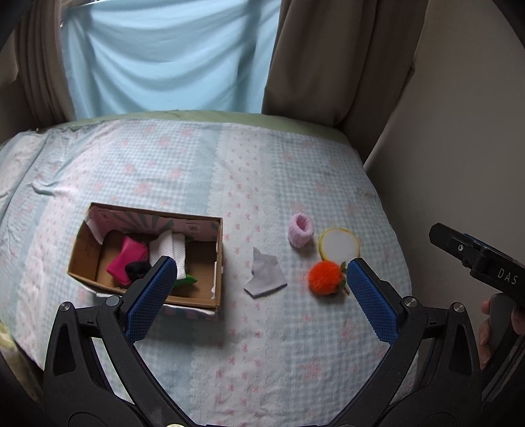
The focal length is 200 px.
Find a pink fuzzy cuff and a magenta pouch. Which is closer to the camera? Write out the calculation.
Pink fuzzy cuff: at (300, 233), depth ≈ 43.2 cm
Magenta pouch: at (128, 258), depth ≈ 33.1 cm
Compare the depths: 33.1 < 43.2
Answer: magenta pouch
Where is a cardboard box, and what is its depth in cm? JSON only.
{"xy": [203, 263], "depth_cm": 40.5}
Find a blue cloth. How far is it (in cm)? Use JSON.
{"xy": [170, 56], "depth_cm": 71.9}
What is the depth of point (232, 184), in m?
0.551
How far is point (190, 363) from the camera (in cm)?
27.1
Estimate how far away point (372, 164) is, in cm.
87.5
